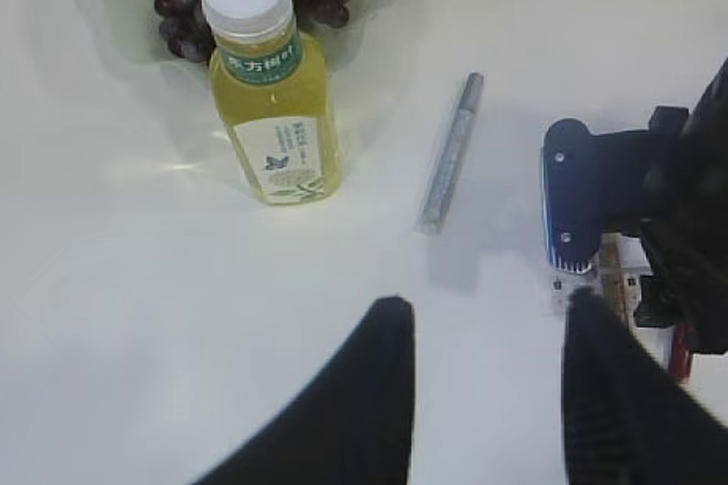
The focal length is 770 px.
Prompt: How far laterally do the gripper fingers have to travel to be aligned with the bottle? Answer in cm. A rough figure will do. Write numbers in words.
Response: left eleven centimetres

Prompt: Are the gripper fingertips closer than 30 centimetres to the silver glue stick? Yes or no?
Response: no

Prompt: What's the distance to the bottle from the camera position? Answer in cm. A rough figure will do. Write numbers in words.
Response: forty-one centimetres

